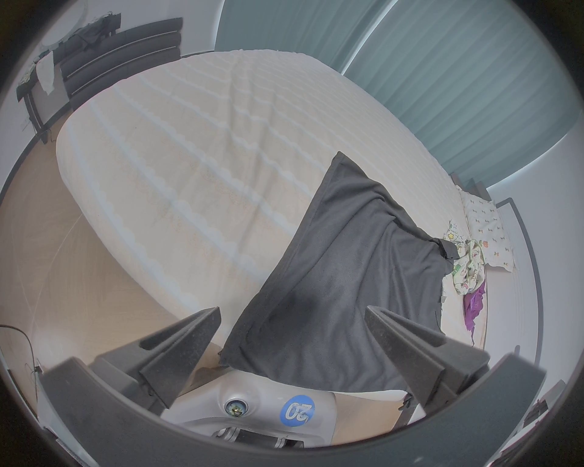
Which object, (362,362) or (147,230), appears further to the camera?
(362,362)

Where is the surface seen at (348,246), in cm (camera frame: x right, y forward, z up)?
(9.1, 24.1, -2.0)

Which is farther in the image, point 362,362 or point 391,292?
point 391,292

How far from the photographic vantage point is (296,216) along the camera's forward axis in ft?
0.761

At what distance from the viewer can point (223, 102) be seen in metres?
0.262

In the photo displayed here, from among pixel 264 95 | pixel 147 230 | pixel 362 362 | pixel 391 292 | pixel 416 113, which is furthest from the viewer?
pixel 416 113

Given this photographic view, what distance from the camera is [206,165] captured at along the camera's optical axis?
0.206 meters

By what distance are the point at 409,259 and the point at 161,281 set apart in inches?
17.43

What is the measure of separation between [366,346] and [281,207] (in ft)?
0.826

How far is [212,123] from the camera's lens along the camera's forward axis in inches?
9.26

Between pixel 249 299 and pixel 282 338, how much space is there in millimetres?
62

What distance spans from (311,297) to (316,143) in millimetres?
305

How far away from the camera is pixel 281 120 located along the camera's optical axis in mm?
304

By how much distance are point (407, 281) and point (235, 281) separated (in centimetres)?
33.1

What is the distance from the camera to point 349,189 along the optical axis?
286 millimetres

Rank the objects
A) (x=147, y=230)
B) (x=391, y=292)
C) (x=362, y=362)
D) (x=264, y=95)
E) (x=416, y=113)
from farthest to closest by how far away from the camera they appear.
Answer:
(x=416, y=113), (x=264, y=95), (x=391, y=292), (x=362, y=362), (x=147, y=230)

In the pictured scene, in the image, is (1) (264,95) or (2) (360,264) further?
(1) (264,95)

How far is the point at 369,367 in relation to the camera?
187 millimetres

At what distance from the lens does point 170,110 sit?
0.212 metres

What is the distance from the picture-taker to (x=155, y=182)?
6.68 inches

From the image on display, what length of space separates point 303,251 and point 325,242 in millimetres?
38

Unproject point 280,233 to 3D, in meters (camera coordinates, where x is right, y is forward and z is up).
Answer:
(-0.014, 0.214, 0.000)

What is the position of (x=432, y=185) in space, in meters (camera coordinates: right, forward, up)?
(0.674, 0.578, 0.231)
